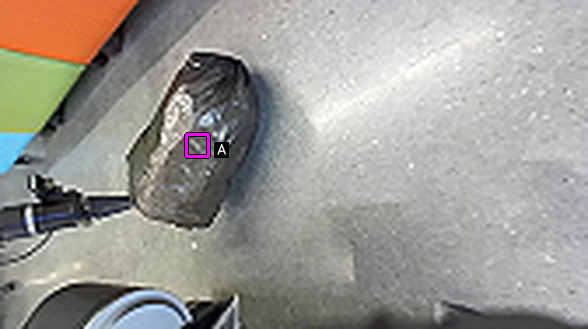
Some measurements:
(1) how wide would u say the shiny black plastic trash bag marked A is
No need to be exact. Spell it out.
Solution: Eighteen centimetres.
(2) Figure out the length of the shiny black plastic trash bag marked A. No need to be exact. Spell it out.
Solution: Thirty-five centimetres.
